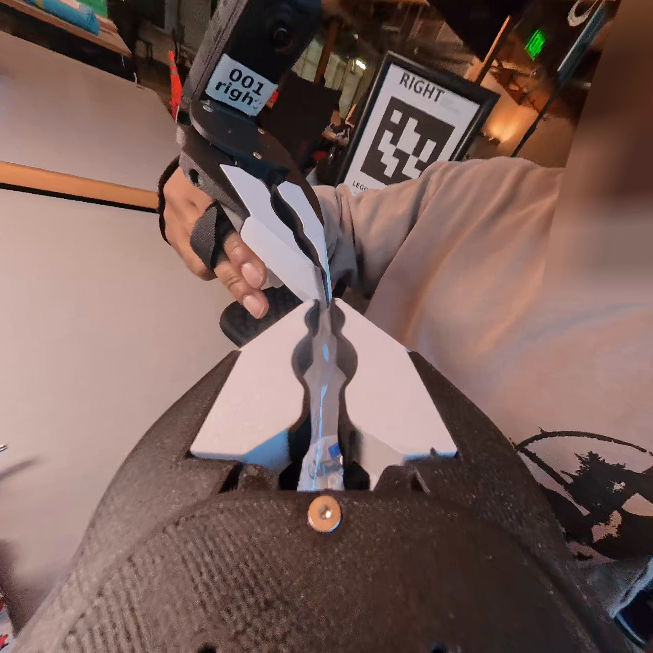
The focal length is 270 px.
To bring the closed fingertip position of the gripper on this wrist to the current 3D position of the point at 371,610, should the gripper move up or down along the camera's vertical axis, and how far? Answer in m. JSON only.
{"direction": "down", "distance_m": 0.056}

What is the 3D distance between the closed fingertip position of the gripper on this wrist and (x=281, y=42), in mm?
152

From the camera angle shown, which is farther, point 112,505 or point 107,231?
point 107,231

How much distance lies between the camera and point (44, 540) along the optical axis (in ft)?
0.573

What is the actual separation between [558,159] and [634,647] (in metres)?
5.417

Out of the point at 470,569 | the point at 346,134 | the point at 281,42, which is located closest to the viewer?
the point at 470,569

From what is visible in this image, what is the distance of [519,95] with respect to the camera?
15.266 ft

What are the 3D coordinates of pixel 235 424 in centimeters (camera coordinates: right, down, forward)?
(-2.3, 2.5, 7.1)

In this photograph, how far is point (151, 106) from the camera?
3.259ft

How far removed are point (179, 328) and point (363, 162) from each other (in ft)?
1.865

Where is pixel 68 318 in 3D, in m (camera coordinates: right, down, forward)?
(-0.278, -0.009, 0.295)

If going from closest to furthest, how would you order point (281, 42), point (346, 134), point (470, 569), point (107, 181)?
1. point (470, 569)
2. point (281, 42)
3. point (107, 181)
4. point (346, 134)

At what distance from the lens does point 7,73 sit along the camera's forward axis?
2.184 feet

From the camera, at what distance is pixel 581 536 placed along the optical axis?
0.230 meters

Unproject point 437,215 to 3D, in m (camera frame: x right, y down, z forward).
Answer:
(0.142, -0.142, 0.350)

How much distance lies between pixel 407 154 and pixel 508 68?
6.004 meters

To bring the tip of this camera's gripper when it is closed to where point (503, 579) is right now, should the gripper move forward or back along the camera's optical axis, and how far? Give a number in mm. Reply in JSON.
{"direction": "back", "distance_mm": 110}

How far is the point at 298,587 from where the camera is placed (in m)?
0.042

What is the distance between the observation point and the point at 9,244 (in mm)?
336

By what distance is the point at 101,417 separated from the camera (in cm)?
23.8

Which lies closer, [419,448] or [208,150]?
[419,448]

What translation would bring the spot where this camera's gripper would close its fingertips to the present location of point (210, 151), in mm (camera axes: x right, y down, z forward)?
(-69, -88, 8)

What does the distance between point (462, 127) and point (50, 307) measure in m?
0.735

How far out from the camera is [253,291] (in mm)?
176

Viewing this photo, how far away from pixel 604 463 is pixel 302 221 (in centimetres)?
30.4

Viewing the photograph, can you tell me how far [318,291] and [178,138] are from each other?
122mm
